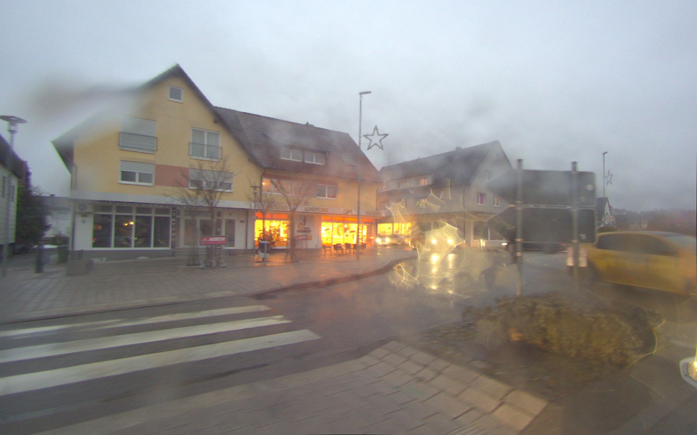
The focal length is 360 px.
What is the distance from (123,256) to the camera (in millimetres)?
22752

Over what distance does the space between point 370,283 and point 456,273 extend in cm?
350

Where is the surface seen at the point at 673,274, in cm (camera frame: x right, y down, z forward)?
(670, 108, 742)

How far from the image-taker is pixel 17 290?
788 cm

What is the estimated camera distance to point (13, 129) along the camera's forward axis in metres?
12.8

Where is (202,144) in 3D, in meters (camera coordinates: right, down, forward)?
(-10.68, -5.26, 25.74)

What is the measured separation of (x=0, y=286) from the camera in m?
8.28

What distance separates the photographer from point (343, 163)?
110ft

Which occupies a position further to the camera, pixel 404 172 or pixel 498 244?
pixel 404 172

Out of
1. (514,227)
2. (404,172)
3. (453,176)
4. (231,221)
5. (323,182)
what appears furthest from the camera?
(404,172)

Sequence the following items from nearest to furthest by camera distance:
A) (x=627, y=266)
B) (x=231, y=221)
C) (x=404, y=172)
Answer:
1. (x=627, y=266)
2. (x=231, y=221)
3. (x=404, y=172)

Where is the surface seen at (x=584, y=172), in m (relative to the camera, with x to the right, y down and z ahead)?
(3.10, -0.62, 4.75)

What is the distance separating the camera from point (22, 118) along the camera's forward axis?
42.6ft

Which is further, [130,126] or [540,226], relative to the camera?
[130,126]

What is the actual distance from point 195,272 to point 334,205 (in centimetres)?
1984

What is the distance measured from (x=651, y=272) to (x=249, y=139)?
27.3m

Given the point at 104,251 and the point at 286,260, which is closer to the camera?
the point at 286,260

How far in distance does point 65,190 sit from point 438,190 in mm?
36640

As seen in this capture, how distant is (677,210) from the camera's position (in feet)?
44.3

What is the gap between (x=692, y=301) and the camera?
7.14 m

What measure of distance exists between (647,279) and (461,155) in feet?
132

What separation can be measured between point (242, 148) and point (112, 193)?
912cm

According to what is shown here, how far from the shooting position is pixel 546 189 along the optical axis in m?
4.75
